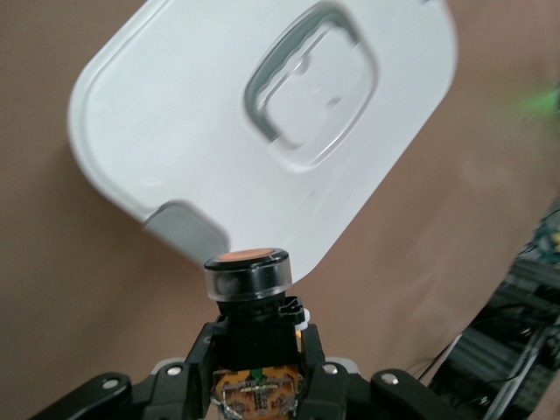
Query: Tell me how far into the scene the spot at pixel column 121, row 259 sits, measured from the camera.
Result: 0.379 m
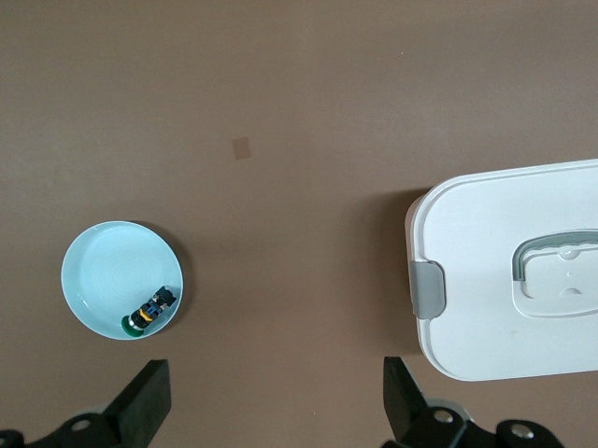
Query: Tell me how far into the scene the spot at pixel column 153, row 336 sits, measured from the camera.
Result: 0.573 m
